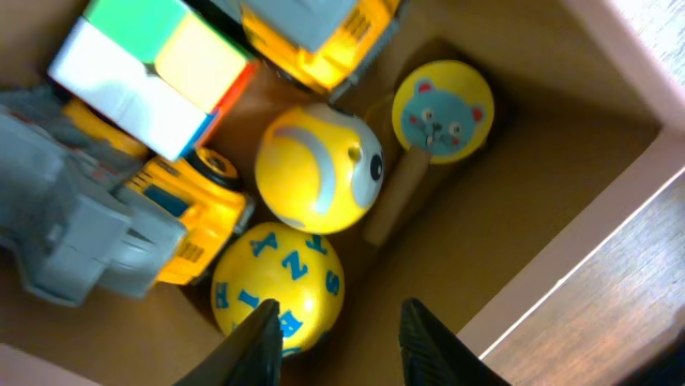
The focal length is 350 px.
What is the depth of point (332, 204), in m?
0.14
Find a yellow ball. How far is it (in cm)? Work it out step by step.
Pixel: (279, 266)
Edge pixels: (218, 264), (339, 309)
Size in pixels = √((339 - 218)² + (309 - 264)²) = 129 px
True size ≈ 5.9 cm
Depth = focal length · true size / size in pixels = 350 · 5.9 / 129 = 16.0 cm
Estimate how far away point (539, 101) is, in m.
0.15
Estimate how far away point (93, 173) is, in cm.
11.6
